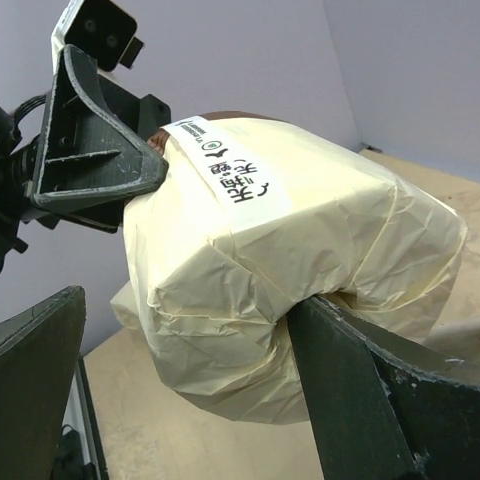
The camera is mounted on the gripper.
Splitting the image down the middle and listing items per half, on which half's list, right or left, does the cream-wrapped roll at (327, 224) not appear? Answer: Left
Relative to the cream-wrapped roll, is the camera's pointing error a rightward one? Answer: No
